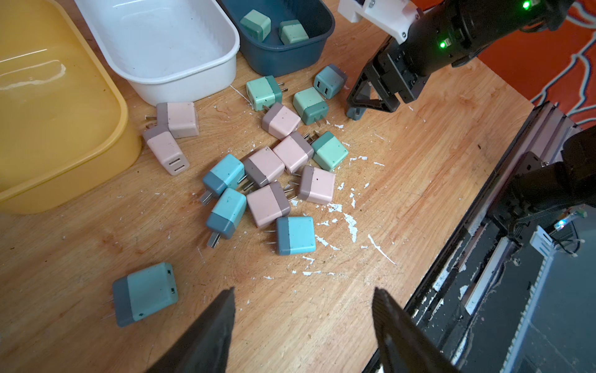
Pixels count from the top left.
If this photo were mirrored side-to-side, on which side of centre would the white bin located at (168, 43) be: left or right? Right
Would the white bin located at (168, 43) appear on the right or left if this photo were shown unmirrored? Left
